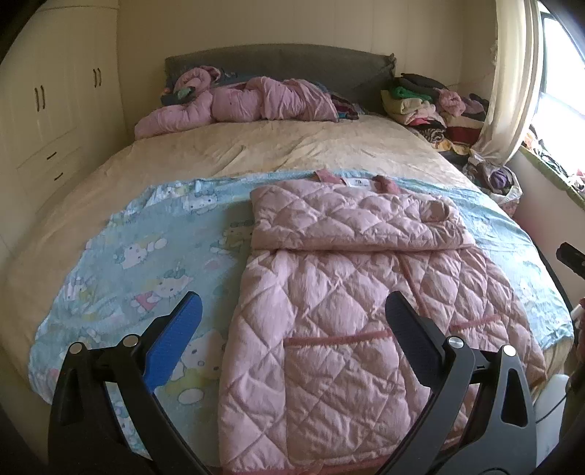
### Judging by depth only, is pixel (321, 149) nearer to the viewer than pixel (474, 265)? Yes or no?
No

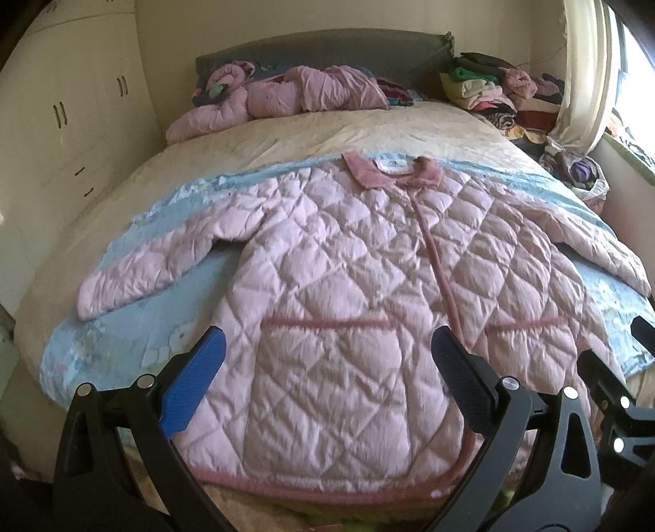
### Judging by depth only, is pixel (332, 290) nearer to the viewer than pixel (396, 220)? Yes or no?
Yes

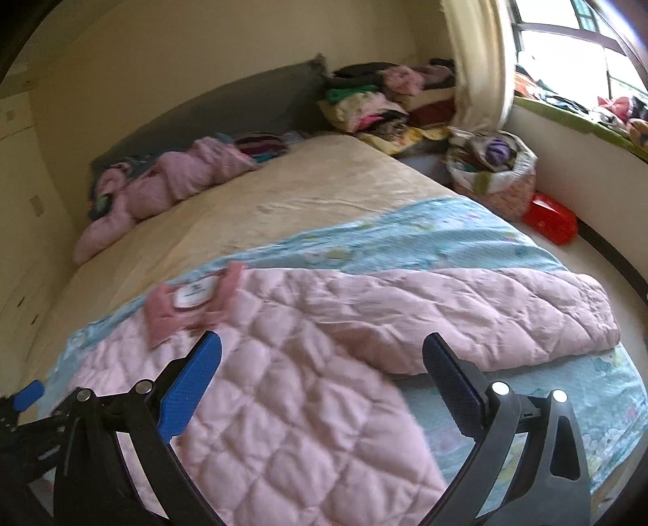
### Judging by depth only, is pixel (124, 307) nearer to the viewer than pixel (388, 460)? Yes or no?
No

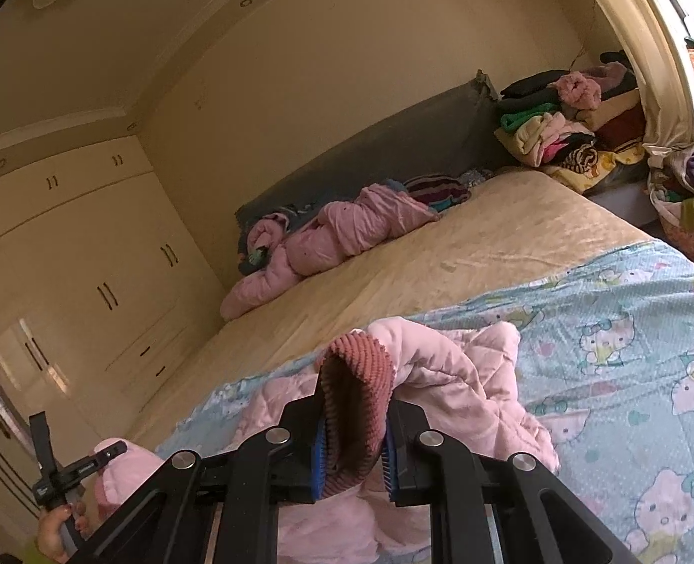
### Judging by depth only, is pixel (321, 150) nearer to the viewer than pixel (171, 211)? Yes or no?
Yes

